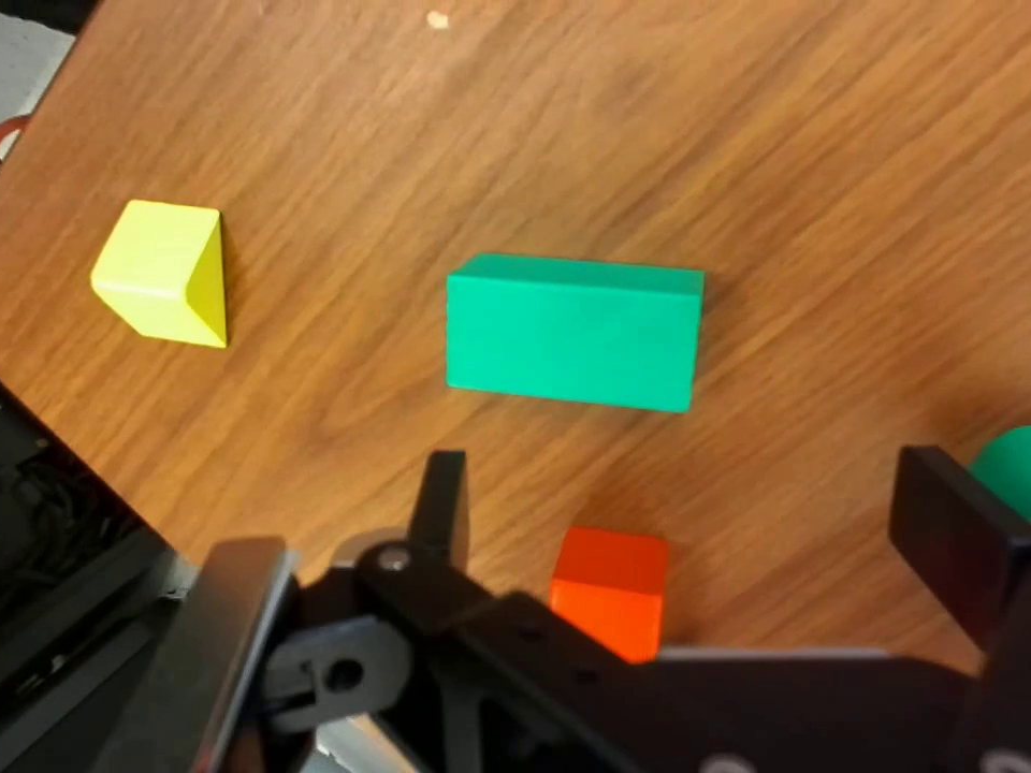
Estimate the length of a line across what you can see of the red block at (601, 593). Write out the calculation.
True span ≈ 3.1 cm
Endpoints: (549, 586), (664, 602)
Span in pixels = √((664 − 549)² + (602 − 586)²) = 116 px
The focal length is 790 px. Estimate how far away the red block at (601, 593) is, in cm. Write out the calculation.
Depth = focal length × true span / span in pixels = 790 × 3.1 / 116 = 21.1 cm
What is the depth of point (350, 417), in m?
0.252
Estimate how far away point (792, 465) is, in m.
0.226
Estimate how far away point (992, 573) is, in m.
0.127
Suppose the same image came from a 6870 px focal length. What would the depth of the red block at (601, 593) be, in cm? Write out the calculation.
Depth = focal length × true span / span in pixels = 6870 × 3.1 / 116 = 183.6 cm
